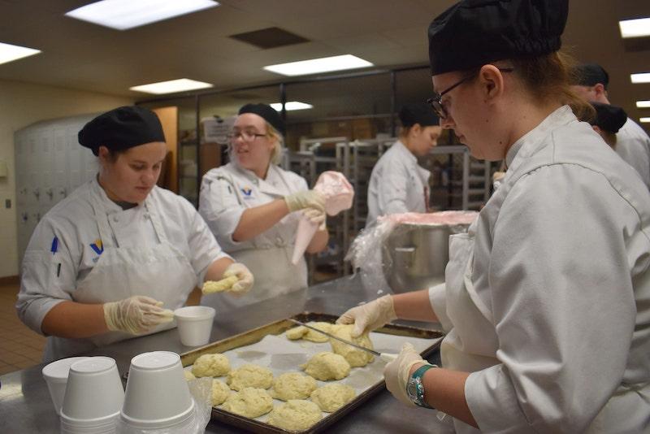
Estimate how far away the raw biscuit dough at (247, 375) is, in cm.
132.4
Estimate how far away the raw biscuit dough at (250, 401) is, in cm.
118.1
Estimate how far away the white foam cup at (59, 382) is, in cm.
104.5
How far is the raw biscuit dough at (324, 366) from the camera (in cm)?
139.6
